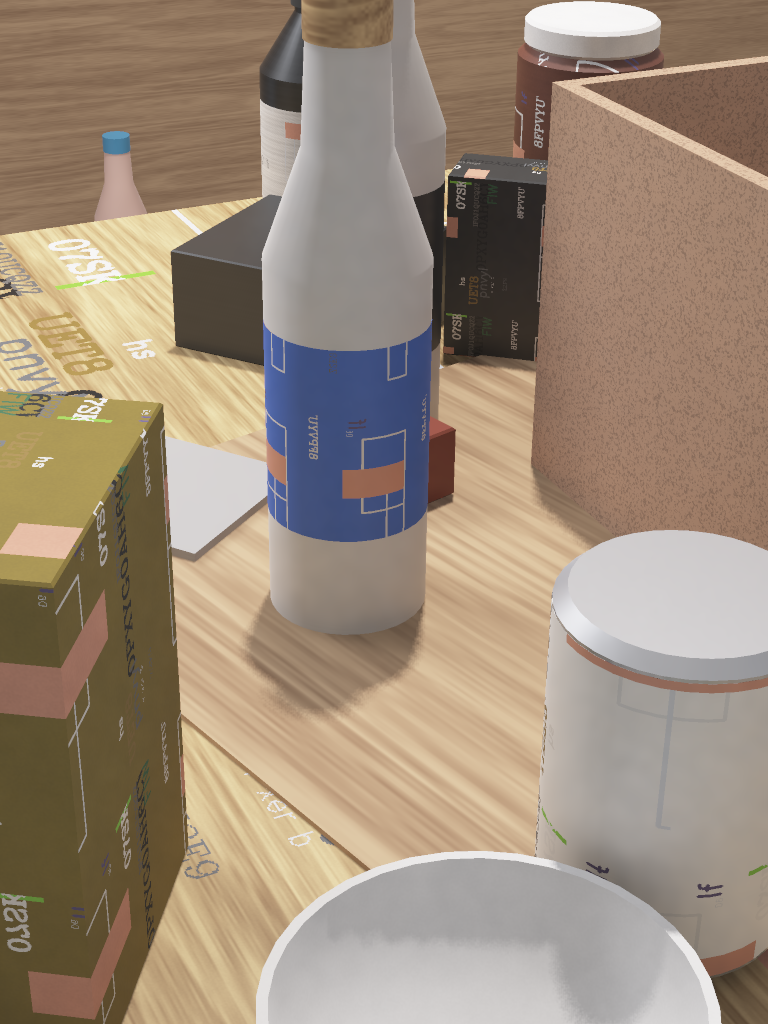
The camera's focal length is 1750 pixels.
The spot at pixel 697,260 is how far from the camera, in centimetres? 62 centimeters
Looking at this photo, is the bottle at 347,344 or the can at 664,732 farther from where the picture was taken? The bottle
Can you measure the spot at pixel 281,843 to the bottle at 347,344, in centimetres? 17 centimeters
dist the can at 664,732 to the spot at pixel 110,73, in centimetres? 286 centimeters
